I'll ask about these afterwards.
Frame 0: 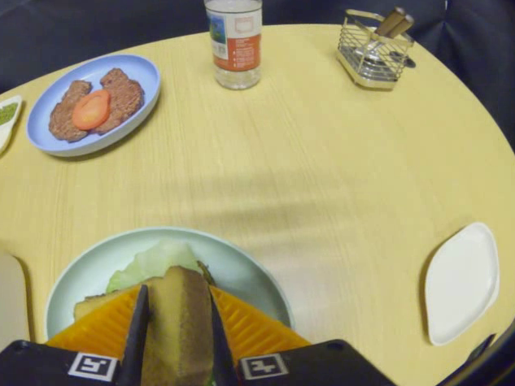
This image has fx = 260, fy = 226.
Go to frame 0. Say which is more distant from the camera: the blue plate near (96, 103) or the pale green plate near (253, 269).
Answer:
the blue plate
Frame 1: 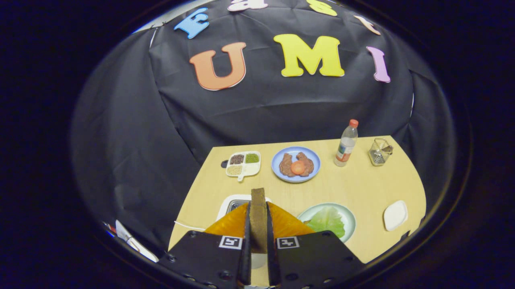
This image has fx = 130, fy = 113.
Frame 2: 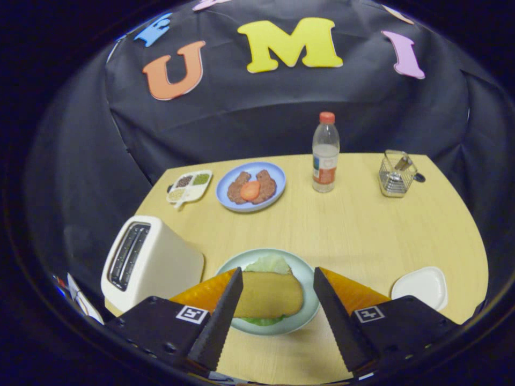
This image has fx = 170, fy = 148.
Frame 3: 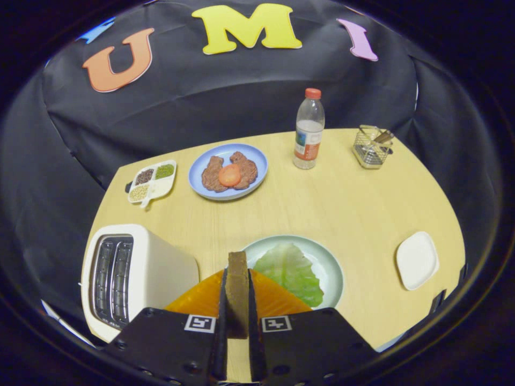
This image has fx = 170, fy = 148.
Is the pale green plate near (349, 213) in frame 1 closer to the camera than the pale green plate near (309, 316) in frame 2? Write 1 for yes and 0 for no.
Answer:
0
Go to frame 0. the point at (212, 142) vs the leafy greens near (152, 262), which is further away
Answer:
the point at (212, 142)
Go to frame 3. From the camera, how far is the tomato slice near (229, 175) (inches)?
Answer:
about 16in
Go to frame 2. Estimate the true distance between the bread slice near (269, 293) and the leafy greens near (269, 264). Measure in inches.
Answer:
about 3in
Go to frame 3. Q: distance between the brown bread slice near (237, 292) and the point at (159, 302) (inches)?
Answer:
about 4in
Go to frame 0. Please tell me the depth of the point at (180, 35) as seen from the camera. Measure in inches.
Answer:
about 19in
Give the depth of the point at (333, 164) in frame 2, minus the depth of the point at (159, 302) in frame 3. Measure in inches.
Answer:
10in
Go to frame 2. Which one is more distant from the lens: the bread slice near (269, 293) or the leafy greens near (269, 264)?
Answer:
the leafy greens
